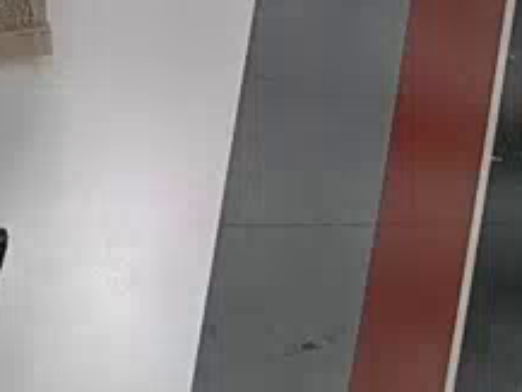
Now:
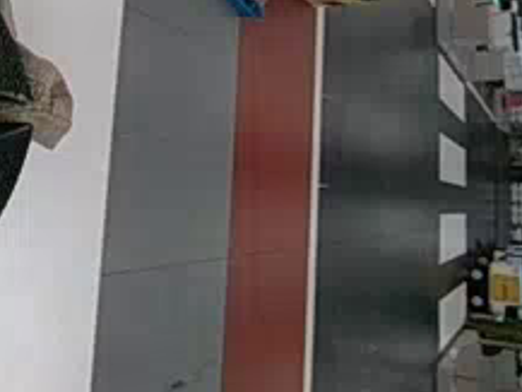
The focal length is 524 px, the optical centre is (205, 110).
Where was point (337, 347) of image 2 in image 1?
[492, 338]
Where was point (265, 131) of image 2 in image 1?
[434, 90]
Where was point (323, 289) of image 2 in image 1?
[483, 273]
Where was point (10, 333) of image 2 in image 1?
[85, 309]
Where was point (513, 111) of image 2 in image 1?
out of view
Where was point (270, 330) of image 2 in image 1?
[415, 307]
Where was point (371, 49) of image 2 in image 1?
out of view
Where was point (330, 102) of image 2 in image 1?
[518, 63]
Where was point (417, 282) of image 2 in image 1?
out of view
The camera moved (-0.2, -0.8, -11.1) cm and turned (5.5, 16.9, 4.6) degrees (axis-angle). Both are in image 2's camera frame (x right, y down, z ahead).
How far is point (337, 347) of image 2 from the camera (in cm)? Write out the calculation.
In image 1: (492, 338)
Lens distortion: small
Without the rotation = (492, 338) rotated by (-5.5, -16.9, -4.6) degrees = (340, 354)
Shift in y = 354 - 347 = 7 px, too small to triangulate
Estimated depth ≈ 312.0 cm
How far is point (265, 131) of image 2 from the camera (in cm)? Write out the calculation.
In image 1: (434, 90)
Lens distortion: small
Without the rotation = (434, 90) rotated by (-5.5, -16.9, -4.6) degrees = (266, 129)
Shift in y = 129 - 131 = -2 px, too small to triangulate
Estimated depth ≈ 242.2 cm
